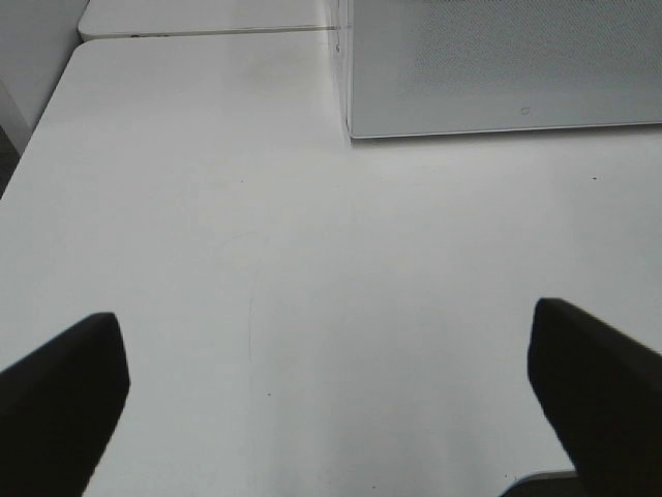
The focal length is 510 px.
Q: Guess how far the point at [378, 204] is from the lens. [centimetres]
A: 48.2
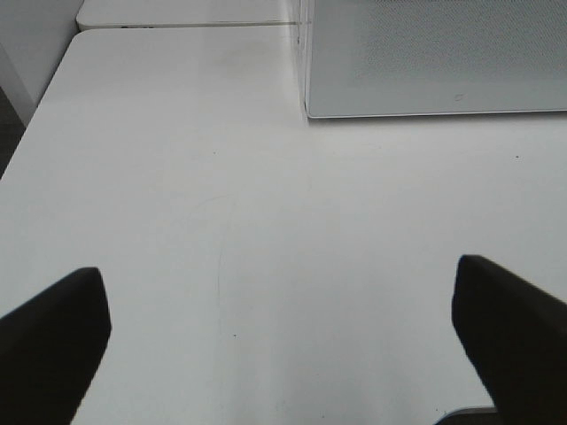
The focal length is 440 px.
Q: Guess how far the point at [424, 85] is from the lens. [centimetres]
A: 49.0
